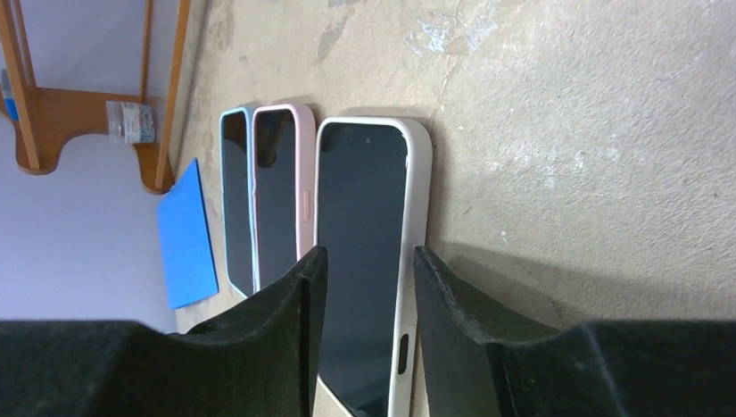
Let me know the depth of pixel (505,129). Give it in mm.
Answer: 125 mm
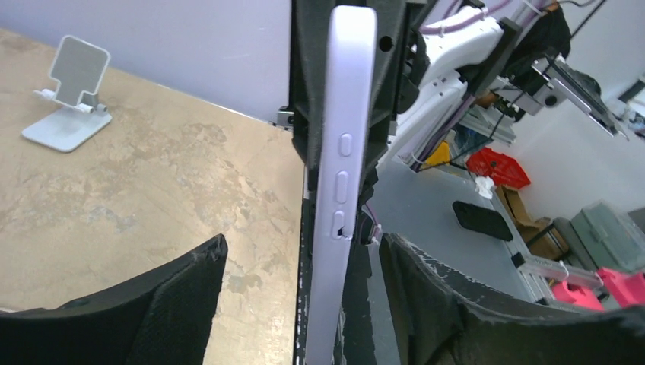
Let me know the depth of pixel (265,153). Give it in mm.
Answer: 657 mm
